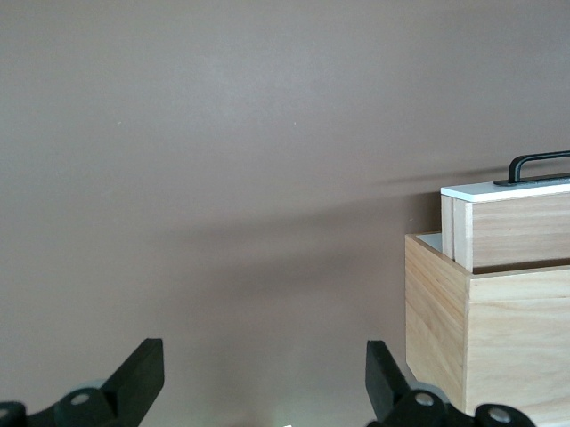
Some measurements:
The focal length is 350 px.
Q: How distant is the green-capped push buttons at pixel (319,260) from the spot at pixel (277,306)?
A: I don't see any green-capped push buttons in this image.
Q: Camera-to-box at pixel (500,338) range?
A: ~420 mm
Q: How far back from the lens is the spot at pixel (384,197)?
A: ~584 mm
